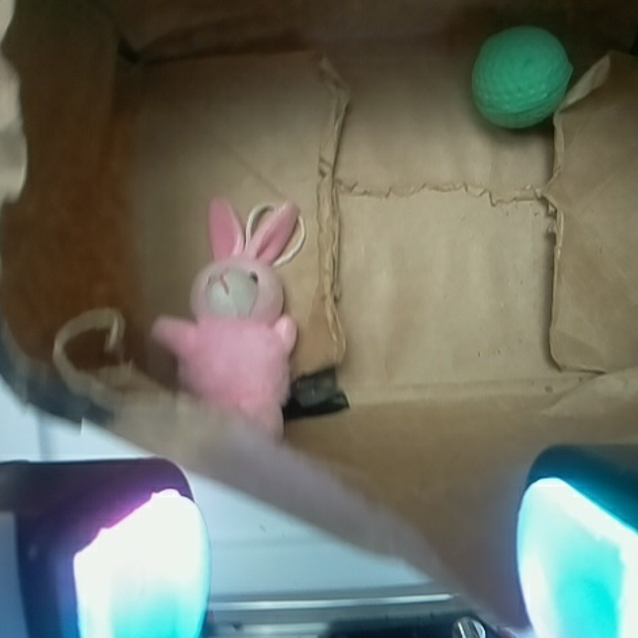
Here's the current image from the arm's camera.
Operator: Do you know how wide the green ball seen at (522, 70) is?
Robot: 3.9 cm
